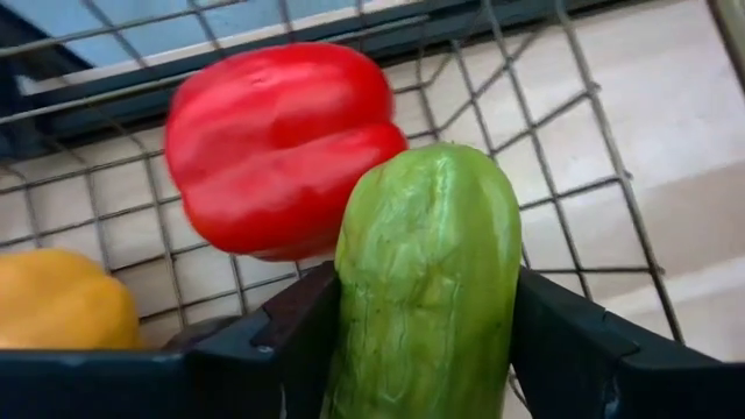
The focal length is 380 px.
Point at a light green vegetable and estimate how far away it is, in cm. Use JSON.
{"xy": [427, 248], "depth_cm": 8.4}
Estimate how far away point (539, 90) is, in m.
0.215
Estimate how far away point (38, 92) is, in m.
0.180
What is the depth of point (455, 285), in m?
0.082
